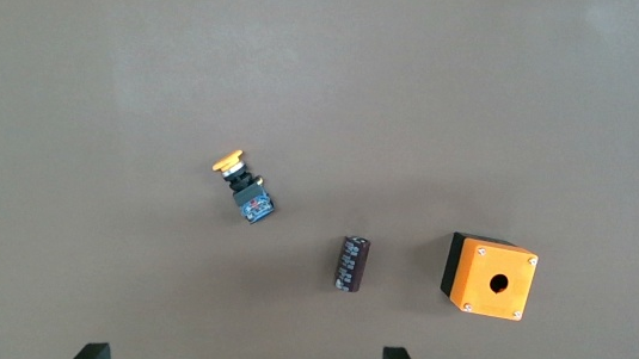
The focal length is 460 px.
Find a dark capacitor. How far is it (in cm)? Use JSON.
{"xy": [354, 254], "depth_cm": 53.4}
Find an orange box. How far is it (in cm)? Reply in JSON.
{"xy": [489, 272], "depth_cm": 50.4}
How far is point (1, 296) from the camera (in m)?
0.560
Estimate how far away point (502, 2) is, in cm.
51.9
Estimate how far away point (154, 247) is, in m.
0.555
